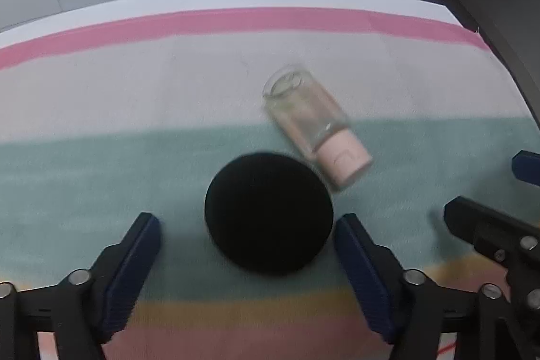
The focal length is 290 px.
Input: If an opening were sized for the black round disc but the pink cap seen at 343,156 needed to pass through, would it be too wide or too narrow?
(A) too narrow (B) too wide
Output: (B)
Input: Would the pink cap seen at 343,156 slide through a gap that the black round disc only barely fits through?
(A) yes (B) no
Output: (A)
